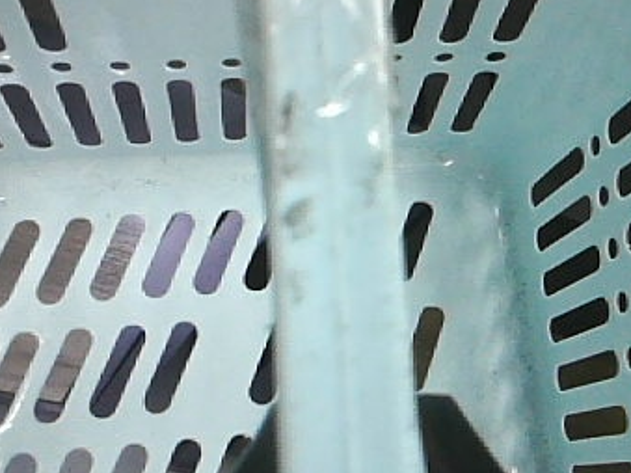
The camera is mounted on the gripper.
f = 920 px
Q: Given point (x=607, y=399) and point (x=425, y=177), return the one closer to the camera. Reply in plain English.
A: Going with point (x=607, y=399).
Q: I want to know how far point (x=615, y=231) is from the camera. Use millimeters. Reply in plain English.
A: The depth is 270 millimetres.
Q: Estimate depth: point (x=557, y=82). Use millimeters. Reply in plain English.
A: It's roughly 276 millimetres from the lens.
